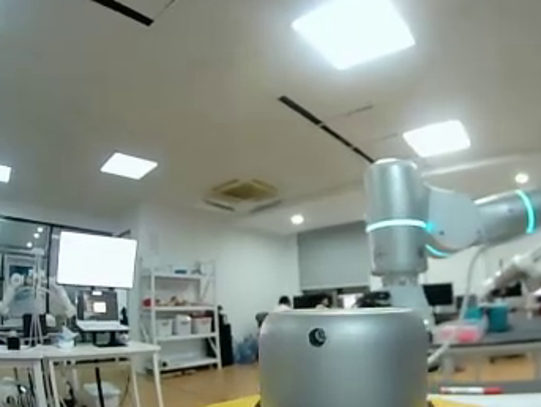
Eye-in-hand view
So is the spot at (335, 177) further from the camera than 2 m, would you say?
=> yes
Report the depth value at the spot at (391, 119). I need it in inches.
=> 116.9 in
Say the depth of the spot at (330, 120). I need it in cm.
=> 306.4 cm
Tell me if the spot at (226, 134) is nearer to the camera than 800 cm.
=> yes
